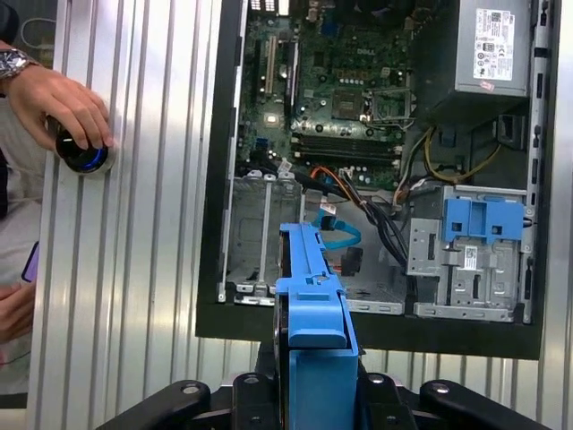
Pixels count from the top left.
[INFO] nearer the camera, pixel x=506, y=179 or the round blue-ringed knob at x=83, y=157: pixel x=506, y=179
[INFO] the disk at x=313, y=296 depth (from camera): 12 cm
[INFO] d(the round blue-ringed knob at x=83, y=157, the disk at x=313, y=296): 49 cm
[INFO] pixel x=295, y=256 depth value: 17 cm
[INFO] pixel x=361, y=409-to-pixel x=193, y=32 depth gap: 44 cm
